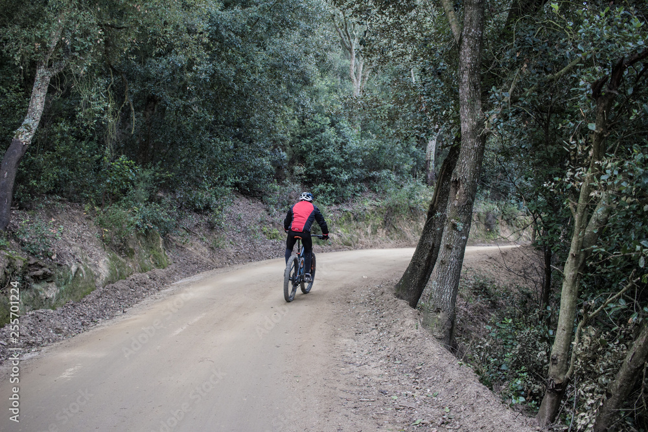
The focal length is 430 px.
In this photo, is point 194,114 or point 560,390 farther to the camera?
point 194,114

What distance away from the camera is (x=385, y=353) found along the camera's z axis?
675 centimetres

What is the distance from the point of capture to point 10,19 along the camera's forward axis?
9703 mm

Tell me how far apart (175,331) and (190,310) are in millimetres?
1336

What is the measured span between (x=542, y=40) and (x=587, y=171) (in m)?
3.62

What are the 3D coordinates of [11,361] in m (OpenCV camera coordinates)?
(-4.32, 2.00, 5.92)

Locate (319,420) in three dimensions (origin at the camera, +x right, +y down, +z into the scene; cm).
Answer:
(-5, 220, 462)

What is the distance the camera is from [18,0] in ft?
31.2

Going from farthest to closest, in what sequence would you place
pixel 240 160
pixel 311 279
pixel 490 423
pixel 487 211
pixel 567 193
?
1. pixel 487 211
2. pixel 240 160
3. pixel 311 279
4. pixel 567 193
5. pixel 490 423

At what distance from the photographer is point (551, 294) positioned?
10141mm

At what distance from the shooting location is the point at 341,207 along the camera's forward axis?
2428 cm

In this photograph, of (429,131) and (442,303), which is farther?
(429,131)

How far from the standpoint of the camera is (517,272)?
1438 cm

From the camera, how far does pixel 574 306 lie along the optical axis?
17.5 feet

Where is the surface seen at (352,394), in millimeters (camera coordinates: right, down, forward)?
(350, 2222, 5328)

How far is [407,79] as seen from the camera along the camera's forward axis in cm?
1179

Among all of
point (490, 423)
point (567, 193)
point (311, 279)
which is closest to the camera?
point (490, 423)

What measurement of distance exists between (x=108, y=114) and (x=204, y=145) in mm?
4806

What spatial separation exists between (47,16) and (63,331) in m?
6.84

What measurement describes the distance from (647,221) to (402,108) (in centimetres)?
743

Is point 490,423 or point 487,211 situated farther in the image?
point 487,211

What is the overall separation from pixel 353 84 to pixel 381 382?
97.9ft

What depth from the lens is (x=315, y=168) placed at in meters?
25.5
